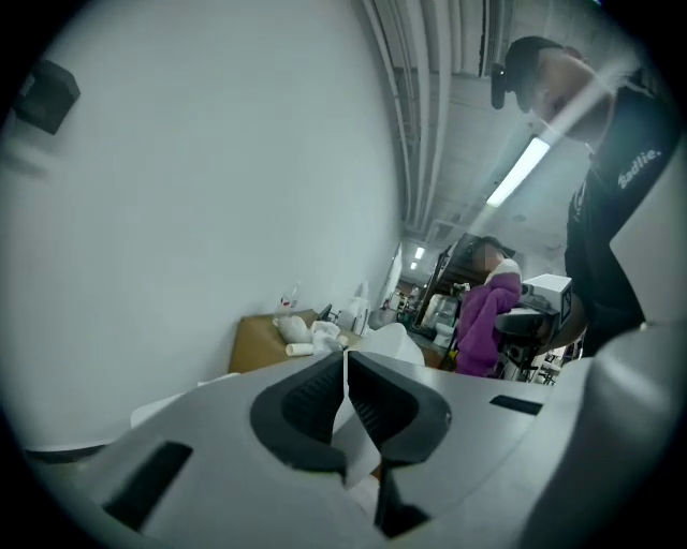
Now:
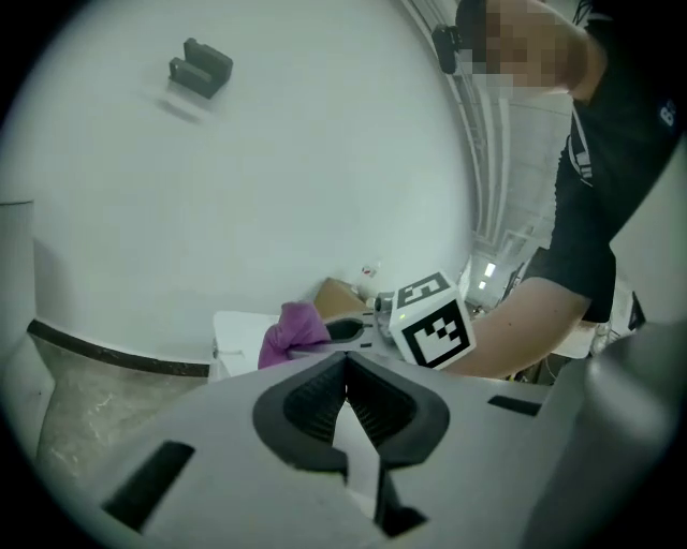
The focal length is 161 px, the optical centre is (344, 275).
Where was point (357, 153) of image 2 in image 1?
[260, 160]
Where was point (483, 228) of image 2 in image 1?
[412, 218]
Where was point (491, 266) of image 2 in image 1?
[420, 250]
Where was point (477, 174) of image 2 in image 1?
[407, 168]
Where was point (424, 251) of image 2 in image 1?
[353, 252]
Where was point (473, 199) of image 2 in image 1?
[402, 192]
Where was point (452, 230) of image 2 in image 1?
[381, 224]
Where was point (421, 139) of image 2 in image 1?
[347, 135]
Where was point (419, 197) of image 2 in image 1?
[344, 200]
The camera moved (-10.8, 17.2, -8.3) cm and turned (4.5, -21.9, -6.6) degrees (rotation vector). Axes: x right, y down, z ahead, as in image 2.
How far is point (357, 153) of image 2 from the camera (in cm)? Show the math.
Same point in image 1: (260, 160)
Lens distortion: too large to triangulate
Estimated depth ~ 61.4 cm
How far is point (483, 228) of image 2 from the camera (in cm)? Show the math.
Same point in image 1: (412, 218)
Lens distortion: too large to triangulate
Estimated depth ~ 243.0 cm
